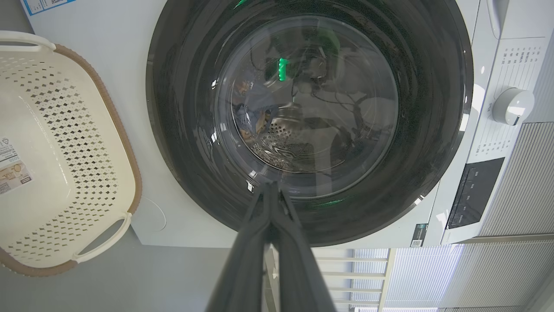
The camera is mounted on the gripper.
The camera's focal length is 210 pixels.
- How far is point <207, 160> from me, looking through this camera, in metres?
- Point <207, 160> appears at a camera distance of 0.359 m.
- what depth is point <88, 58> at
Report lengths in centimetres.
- Relative to the camera, point <88, 58> sits at a depth of 33.3 cm.
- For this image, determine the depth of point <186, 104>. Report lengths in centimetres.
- Point <186, 104> appears at a camera distance of 31.8 cm.
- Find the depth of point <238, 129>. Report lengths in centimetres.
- The distance between the lens and point <238, 129> is 37.6 cm.
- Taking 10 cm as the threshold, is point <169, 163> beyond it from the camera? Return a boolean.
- True
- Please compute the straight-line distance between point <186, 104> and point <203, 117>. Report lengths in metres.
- The distance of point <186, 104> from point <203, 117> is about 0.031 m.
